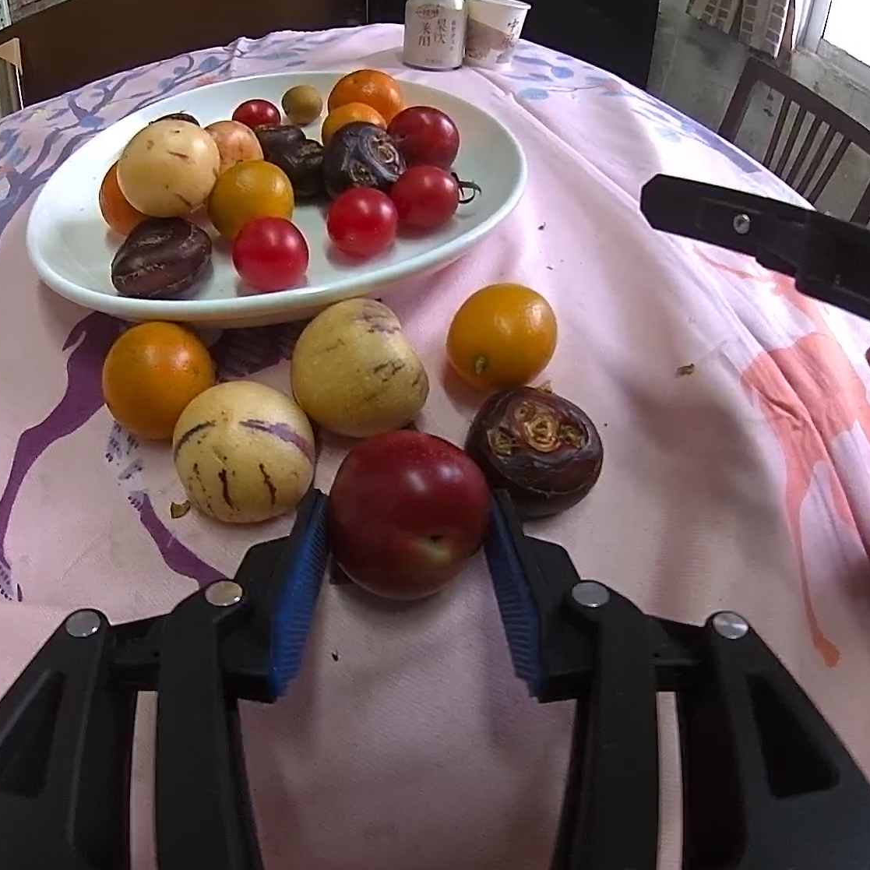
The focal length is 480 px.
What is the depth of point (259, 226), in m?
0.163
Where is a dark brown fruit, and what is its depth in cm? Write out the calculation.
Position in the image: (536, 448)
Edges: (487, 400), (586, 496)
Apparent size = √((586 - 487)² + (496 - 400)²) = 138 px
Real size ≈ 4.0 cm
Distance from the camera = focal length · real size / apparent size = 480 · 4.0 / 138 = 13.9 cm
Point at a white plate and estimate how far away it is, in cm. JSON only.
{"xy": [495, 143], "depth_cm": 23.1}
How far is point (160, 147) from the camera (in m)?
0.148
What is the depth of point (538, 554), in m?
0.090
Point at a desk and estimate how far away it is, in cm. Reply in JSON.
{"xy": [686, 311], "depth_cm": 18.5}
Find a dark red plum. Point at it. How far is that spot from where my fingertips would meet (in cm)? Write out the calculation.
Where the fingertips would meet: pixel (404, 511), depth ≈ 13.1 cm
Dark red plum: pixel (408, 512), depth ≈ 10.1 cm
Ahead = object depth - fingertip depth = 10.1 - 13.1 = -3.0 cm
Right of the fingertips ≈ 0.1 cm
Down from the fingertips ≈ -0.8 cm
Total distance = √(ahead² + right² + down²) = √((-3.0)² + 0.1² + (-0.8)²) = 3.1 cm
